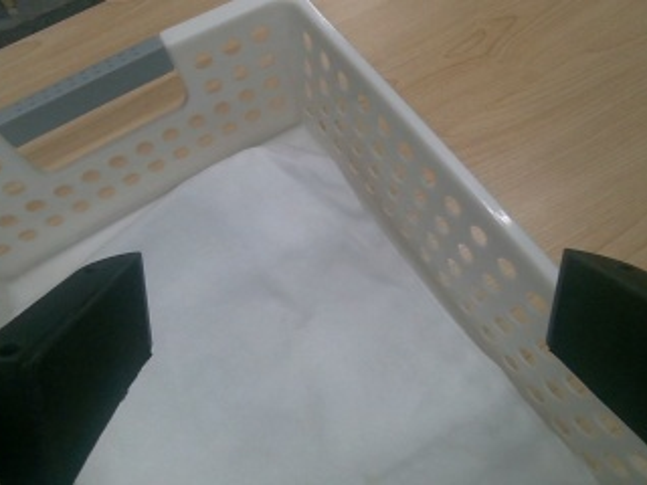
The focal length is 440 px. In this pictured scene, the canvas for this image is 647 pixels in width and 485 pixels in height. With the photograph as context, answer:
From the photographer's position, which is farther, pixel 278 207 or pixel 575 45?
pixel 575 45

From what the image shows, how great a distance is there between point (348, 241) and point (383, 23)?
0.174 m

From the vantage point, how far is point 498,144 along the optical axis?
0.262 metres

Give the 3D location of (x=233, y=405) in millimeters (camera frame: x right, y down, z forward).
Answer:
(-39, 71, 190)

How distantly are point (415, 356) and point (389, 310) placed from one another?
24mm

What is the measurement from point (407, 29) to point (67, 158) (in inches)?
9.01

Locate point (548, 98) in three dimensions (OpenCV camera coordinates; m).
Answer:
(0.138, -0.088, 0.274)

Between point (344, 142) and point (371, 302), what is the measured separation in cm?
8.1

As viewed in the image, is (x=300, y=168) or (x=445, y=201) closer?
(x=445, y=201)

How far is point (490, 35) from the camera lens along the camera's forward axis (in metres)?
0.295

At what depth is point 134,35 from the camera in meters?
0.304

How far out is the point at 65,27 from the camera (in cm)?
30.9

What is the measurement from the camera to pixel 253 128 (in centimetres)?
25.0

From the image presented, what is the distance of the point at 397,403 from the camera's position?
7.44 inches

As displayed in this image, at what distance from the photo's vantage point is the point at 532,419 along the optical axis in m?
0.190

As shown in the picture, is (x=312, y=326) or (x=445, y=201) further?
(x=312, y=326)

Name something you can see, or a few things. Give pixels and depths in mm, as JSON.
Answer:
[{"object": "cloth", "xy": [298, 304], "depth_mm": 206}, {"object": "basket wall", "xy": [419, 190], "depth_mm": 184}]

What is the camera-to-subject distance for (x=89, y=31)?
307 mm
